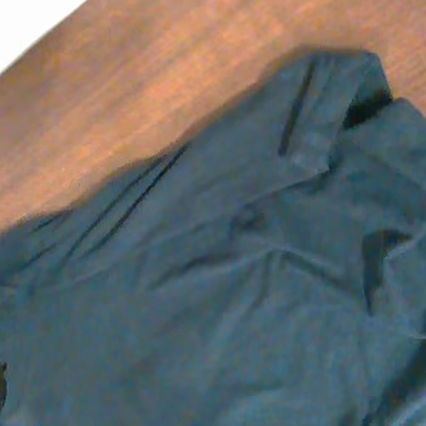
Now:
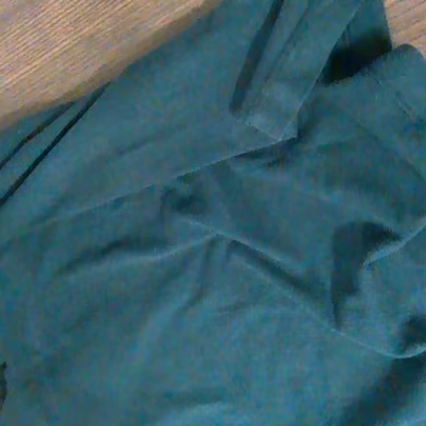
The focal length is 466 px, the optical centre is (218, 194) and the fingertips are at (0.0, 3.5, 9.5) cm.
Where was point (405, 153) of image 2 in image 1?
[408, 174]
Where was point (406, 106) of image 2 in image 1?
[405, 140]
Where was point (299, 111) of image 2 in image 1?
[328, 150]
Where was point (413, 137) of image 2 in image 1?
[413, 162]
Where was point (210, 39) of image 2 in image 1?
[262, 105]
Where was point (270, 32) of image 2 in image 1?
[304, 97]
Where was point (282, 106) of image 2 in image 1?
[315, 148]
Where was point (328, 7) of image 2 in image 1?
[343, 78]
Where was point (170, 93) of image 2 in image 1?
[234, 145]
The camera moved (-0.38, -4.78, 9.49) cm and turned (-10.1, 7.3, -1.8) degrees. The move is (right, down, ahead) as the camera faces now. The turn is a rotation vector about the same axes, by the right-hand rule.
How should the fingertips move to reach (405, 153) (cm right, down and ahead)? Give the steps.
In image 1: (408, 174)
Lens distortion: small
Corrected for the turn = (408, 174) rotated by (10.1, -7.3, 1.8) degrees = (347, 98)
Disparity in x = 347 - 405 = -58 px
Pixels from centre = 347 - 218 = 129 px
Depth = (focal length * move right - pixels from centre * move ahead) / disparity = (466 * (-0.38) - 129 * 9.49) / (-58) = (-177.08 - 1224.21) / (-58) = -1401.29 / (-58) = 24.2 cm
Right of the camera = (x - centre x) * depth / focal length = (405 - 218) * 24.2 / 466 = 9.7 cm
Down from the camera = (y - centre y) * depth / focal length = (153 - 194) * 24.2 / 466 = -2.1 cm
Offset = (right, down, depth) - fingertips = (9.7, -2.1, 24.2) - (0.0, 3.5, 9.5) = (9.7, -5.6, 14.7) cm
Would closing now pinch that exact spot? no
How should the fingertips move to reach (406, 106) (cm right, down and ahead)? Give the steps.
In image 1: (405, 140)
Lens distortion: small
Corrected for the turn = (405, 140) rotated by (10.1, -7.3, 1.8) degrees = (347, 63)
Disparity in x = 347 - 406 = -59 px
Pixels from centre = 347 - 218 = 129 px
Depth = (focal length * move right - pixels from centre * move ahead) / disparity = (466 * (-0.38) - 129 * 9.49) / (-59) = (-177.08 - 1224.21) / (-59) = -1401.29 / (-59) = 23.8 cm
Right of the camera = (x - centre x) * depth / focal length = (406 - 218) * 23.8 / 466 = 9.6 cm
Down from the camera = (y - centre y) * depth / focal length = (106 - 194) * 23.8 / 466 = -4.5 cm
Offset = (right, down, depth) - fingertips = (9.6, -4.5, 23.8) - (0.0, 3.5, 9.5) = (9.6, -8.0, 14.3) cm
Would closing now pinch that exact spot? no
